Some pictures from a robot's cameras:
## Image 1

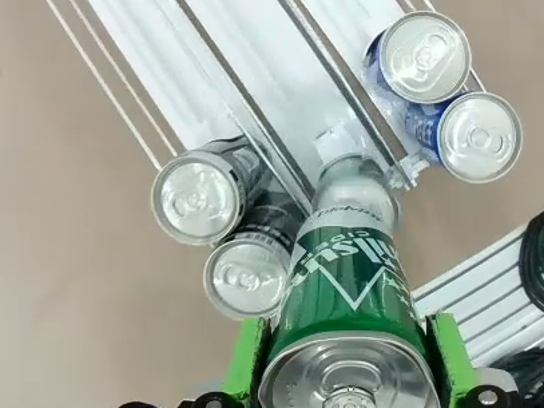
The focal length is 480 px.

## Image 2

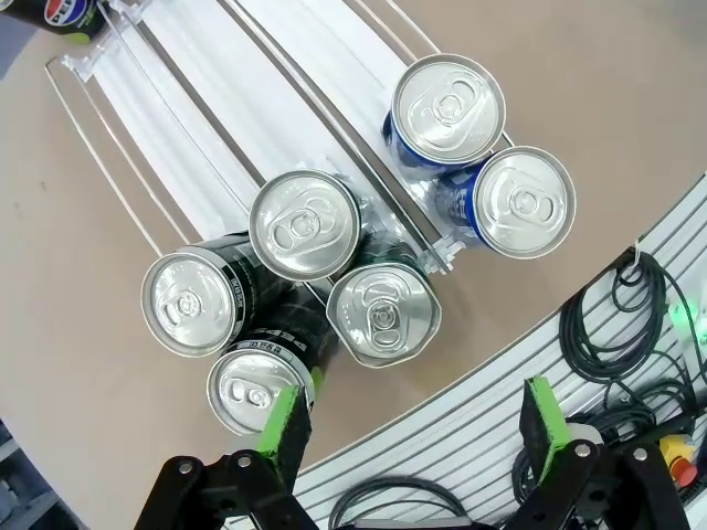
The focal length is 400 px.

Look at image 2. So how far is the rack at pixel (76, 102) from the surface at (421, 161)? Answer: It's about 36.2 cm.
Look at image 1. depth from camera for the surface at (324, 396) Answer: Around 11.8 cm.
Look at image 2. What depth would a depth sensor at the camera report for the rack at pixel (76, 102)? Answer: It's about 31.6 cm away.
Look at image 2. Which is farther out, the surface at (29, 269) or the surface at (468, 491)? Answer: The surface at (468, 491) is more distant.
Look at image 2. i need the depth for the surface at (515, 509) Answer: Roughly 52.3 cm from the viewpoint.
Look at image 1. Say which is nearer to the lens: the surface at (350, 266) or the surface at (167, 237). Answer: The closer one is the surface at (350, 266).
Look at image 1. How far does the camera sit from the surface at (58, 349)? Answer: It's 50.0 cm away.
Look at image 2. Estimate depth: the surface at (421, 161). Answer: Approximately 18.7 cm.
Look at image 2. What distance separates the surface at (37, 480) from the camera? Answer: Roughly 158.4 cm from the viewpoint.
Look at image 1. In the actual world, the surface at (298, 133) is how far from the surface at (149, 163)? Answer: Estimated: 14.1 cm.
